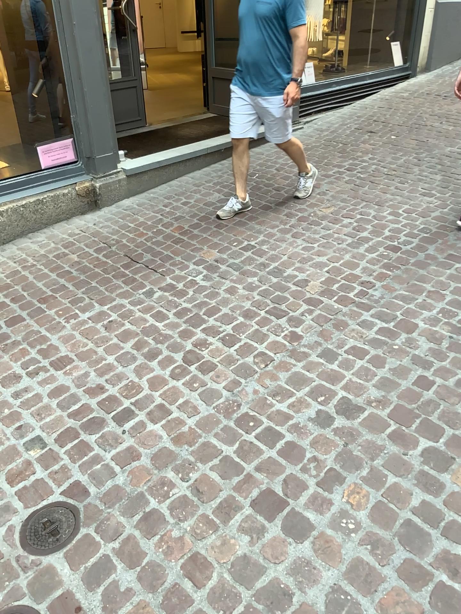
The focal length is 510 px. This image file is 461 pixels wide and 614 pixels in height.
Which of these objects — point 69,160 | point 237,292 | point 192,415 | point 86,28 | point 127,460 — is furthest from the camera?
point 69,160

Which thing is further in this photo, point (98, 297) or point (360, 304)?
point (98, 297)

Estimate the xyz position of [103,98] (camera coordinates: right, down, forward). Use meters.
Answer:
(-0.92, -1.47, 3.72)

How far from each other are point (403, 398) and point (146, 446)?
1.05 meters

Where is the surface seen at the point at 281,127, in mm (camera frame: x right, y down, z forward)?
(351, -1183, 3482)

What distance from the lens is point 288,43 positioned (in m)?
3.20

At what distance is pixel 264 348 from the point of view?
2441mm

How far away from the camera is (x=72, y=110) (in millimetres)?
3641

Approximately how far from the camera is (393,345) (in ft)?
7.79

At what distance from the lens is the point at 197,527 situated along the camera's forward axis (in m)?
1.67

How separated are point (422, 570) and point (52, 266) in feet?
8.66

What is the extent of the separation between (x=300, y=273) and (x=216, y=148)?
2211 millimetres

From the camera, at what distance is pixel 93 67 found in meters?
3.54

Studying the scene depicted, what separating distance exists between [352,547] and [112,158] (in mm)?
3309

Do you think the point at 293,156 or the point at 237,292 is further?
the point at 293,156

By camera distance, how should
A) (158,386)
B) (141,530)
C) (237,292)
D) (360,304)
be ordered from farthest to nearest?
(237,292)
(360,304)
(158,386)
(141,530)

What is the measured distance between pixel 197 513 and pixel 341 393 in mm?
790

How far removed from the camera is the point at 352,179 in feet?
13.5

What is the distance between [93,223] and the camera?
3.73m

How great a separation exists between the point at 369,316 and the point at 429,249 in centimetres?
81

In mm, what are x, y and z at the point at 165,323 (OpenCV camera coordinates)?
(-332, 122, 2656)

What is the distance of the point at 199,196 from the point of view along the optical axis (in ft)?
13.2
